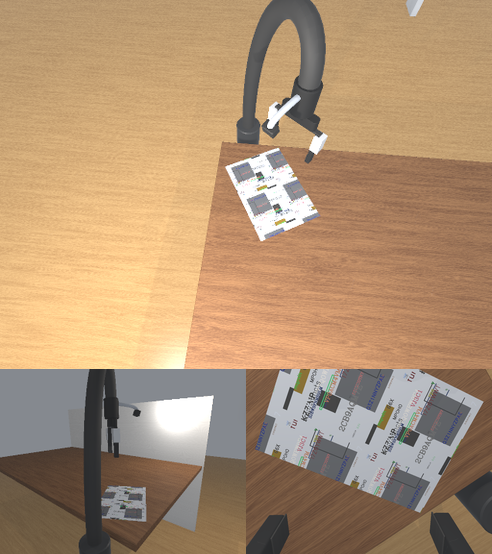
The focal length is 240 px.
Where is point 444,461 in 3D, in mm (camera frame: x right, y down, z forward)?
(125, 1, 397)

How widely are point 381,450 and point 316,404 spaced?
12.3cm

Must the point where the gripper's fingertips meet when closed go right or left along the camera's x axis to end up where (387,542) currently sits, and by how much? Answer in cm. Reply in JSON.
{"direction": "right", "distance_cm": 10.0}

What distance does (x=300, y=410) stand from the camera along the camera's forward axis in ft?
1.18

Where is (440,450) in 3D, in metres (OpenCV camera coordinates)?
(0.117, -0.018, 0.390)

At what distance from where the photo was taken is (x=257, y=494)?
1.310 feet

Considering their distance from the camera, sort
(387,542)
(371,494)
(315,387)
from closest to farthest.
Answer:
(315,387) < (371,494) < (387,542)

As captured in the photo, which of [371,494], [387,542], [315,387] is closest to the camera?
[315,387]

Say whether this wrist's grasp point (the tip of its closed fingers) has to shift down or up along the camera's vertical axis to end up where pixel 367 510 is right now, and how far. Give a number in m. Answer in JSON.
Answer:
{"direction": "down", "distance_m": 0.038}

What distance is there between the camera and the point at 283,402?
355 millimetres

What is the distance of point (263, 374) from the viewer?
1.122 ft

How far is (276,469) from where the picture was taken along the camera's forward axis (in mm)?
387

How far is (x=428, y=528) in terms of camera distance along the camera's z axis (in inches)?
46.01

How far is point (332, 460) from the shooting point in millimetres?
387

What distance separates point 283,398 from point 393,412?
0.17 m

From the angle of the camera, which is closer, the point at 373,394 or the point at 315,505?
the point at 373,394

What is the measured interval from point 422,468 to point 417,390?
12.6 centimetres

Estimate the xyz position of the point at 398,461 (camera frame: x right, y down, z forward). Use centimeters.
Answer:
(4.8, 0.0, 39.3)

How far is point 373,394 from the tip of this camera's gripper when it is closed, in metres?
0.23

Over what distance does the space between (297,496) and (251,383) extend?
189mm

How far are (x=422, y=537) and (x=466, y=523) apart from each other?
0.22 meters

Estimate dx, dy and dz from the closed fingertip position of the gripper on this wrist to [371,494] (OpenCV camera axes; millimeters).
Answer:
(12, 10, 226)

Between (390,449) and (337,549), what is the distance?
212 millimetres

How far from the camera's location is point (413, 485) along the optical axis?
1.335ft

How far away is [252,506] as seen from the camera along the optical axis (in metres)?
0.41

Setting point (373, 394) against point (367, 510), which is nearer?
point (373, 394)
